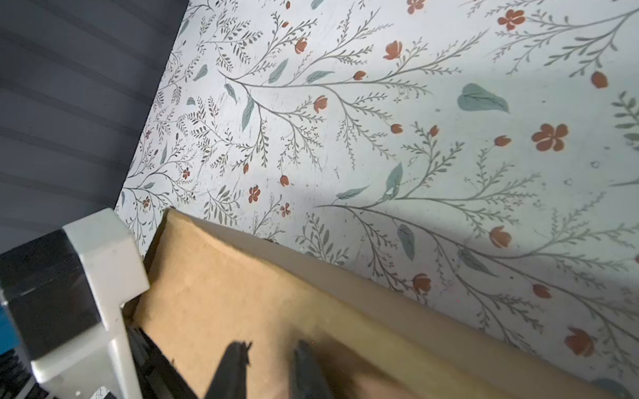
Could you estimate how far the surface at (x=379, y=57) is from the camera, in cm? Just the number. 29.7
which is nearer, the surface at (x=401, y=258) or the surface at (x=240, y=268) surface at (x=240, y=268)
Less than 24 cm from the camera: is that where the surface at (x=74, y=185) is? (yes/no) No.
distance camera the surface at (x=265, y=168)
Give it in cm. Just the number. 34.8
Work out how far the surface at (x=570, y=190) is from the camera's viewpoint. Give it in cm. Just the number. 21.3
